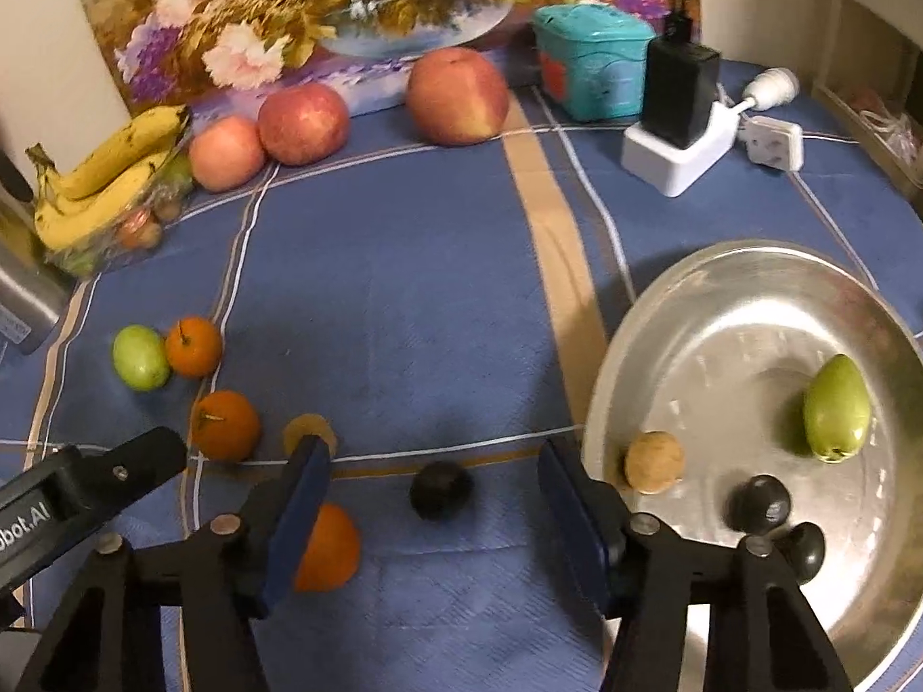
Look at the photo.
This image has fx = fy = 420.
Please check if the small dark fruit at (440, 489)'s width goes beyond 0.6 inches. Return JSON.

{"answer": true}

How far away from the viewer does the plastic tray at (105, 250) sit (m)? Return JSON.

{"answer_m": 0.305}

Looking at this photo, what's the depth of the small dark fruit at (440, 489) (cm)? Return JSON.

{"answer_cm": 15.1}

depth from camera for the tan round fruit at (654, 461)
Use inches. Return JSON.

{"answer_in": 5.3}

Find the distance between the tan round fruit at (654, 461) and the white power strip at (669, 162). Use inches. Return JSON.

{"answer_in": 7.4}

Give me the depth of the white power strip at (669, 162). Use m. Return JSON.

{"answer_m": 0.215}

